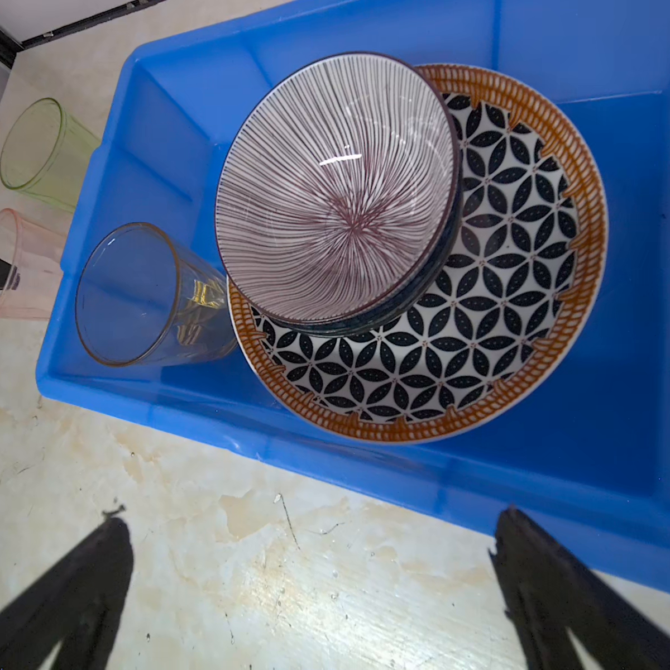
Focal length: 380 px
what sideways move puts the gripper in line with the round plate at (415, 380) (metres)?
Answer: right 0.059
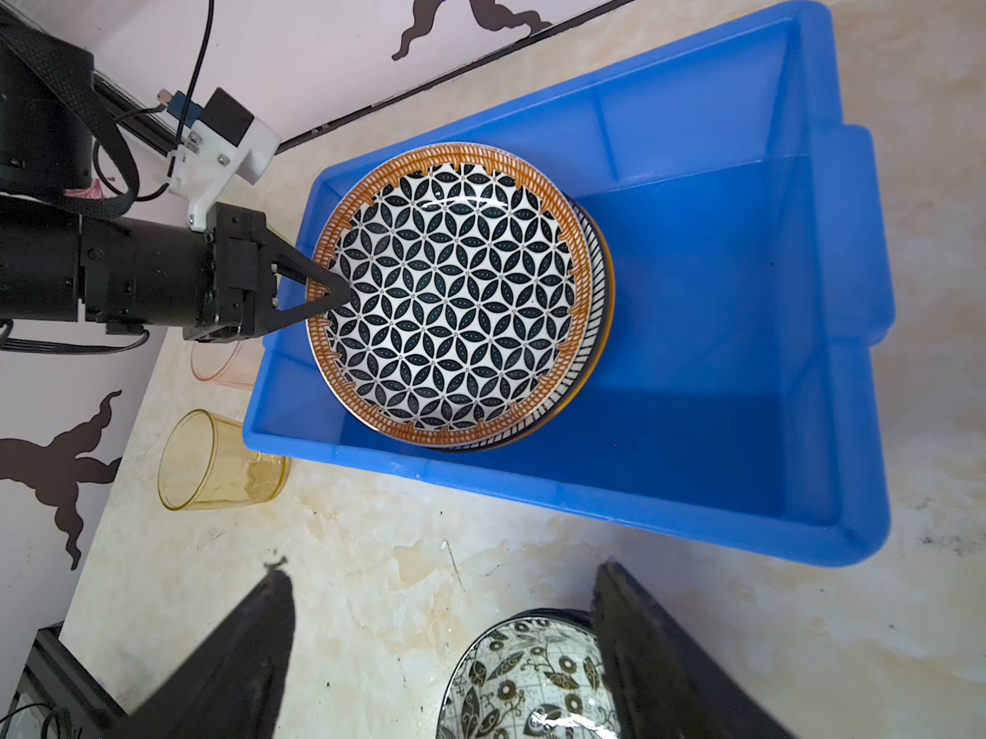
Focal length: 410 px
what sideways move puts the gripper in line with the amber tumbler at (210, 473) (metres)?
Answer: left 0.191
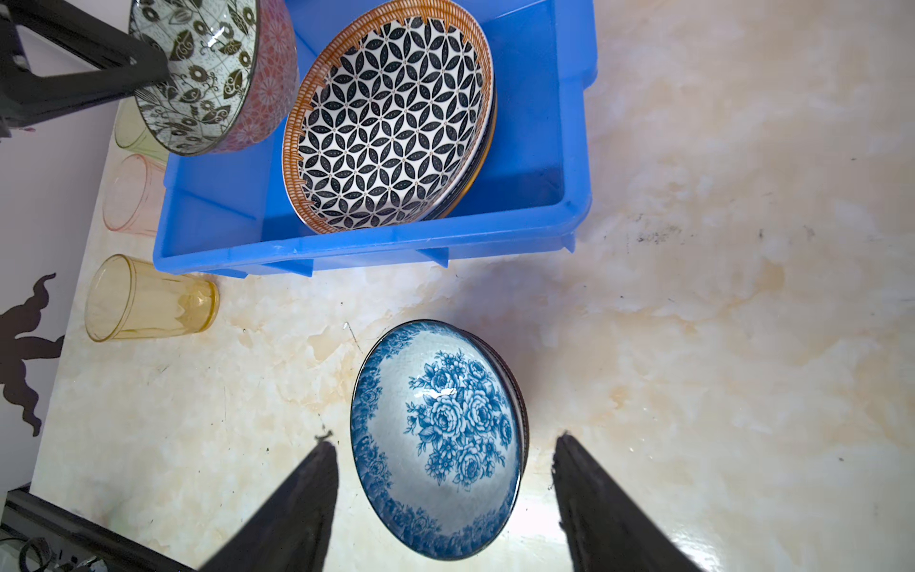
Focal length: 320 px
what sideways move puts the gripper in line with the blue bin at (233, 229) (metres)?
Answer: left 0.223
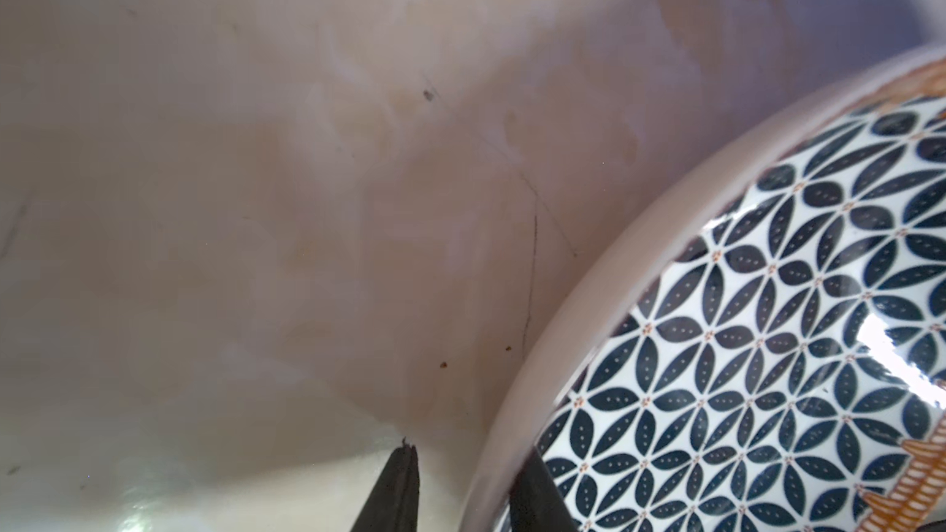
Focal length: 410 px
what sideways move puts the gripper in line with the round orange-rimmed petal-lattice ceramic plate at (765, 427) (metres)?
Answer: right 0.115
